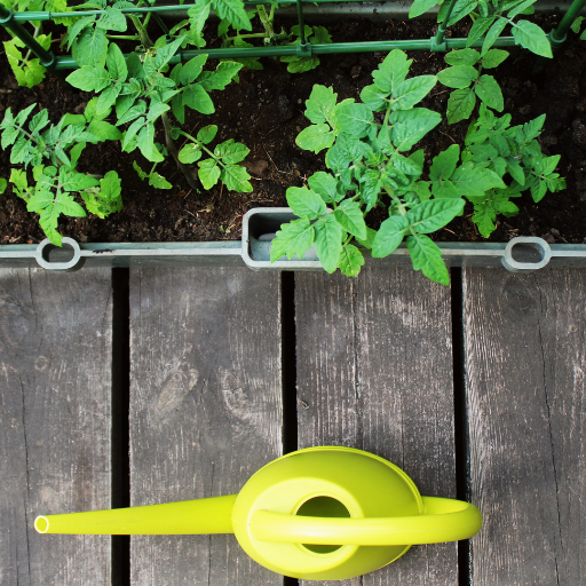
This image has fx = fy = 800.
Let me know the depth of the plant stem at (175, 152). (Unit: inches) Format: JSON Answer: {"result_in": 28.0}
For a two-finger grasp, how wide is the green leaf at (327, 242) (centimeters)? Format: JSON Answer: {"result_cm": 1.9}
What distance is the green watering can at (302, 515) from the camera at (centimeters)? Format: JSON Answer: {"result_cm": 62.4}
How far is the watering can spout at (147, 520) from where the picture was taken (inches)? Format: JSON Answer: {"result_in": 25.8}
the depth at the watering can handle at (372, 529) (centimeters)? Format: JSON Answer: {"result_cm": 56.4}
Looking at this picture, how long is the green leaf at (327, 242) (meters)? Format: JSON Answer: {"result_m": 0.042}
